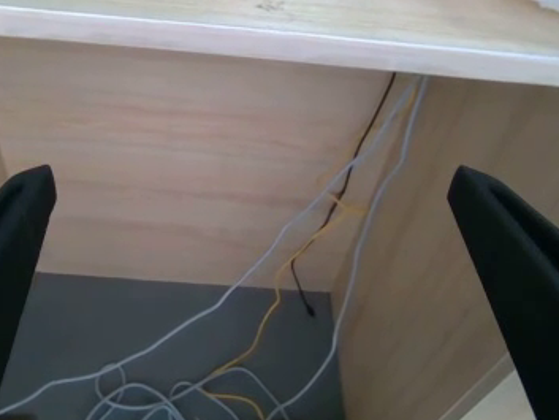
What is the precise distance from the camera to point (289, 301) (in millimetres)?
1294

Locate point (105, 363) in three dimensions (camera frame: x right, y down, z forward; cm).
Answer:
(-38.7, 34.3, 112.6)

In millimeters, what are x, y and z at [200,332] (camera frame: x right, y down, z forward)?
(-186, 286, 1208)

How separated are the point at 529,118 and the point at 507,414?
376 millimetres

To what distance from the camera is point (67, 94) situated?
865 mm

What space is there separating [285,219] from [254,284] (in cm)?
23.9

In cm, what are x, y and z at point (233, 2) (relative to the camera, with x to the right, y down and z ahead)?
(-2.7, -11.8, 29.6)

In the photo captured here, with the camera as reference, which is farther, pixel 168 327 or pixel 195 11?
pixel 168 327

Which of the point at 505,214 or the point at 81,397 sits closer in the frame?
the point at 505,214

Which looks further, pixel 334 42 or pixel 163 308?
pixel 163 308

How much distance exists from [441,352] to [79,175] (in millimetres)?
712

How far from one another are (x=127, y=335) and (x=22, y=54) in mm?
659

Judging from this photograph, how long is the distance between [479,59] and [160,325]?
1046mm

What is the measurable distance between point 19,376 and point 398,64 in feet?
3.59

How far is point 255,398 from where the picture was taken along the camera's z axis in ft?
3.73

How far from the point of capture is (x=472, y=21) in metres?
0.33

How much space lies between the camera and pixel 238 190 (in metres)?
1.07

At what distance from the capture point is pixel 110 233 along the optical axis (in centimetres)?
113.4

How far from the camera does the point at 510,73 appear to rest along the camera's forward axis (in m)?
0.31

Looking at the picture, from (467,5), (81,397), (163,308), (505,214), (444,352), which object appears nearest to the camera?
(505,214)

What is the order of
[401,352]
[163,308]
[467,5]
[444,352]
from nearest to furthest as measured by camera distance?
1. [467,5]
2. [444,352]
3. [401,352]
4. [163,308]

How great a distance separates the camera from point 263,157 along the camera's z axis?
1010mm

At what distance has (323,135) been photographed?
98.1cm
